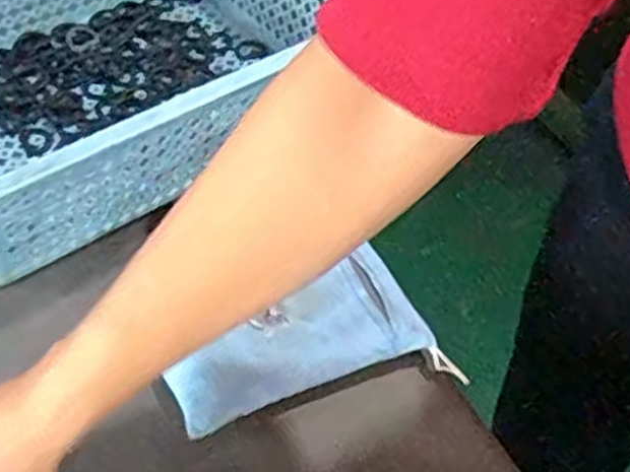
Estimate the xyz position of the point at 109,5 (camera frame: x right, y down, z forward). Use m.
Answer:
(-0.192, -0.215, 0.724)

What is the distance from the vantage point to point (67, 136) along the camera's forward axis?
2.023 feet

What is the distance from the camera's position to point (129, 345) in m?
0.350

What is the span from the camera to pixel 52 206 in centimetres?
47.4

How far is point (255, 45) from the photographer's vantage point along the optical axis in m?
0.712

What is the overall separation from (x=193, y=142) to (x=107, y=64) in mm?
188

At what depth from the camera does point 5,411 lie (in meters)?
0.351

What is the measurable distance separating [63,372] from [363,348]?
202 mm

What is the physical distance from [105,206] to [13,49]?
240 mm

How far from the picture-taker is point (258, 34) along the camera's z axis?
0.719 m

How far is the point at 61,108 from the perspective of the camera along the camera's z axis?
63.4 cm

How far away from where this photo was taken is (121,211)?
54.0cm

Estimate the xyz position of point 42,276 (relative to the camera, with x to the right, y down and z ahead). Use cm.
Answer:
(-18.7, 2.7, 53.2)

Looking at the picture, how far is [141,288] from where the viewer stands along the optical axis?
346 mm

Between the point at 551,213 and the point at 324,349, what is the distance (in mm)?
216

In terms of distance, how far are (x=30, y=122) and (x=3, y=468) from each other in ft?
1.120

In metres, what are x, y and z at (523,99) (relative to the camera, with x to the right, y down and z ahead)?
(0.083, -0.055, 0.318)
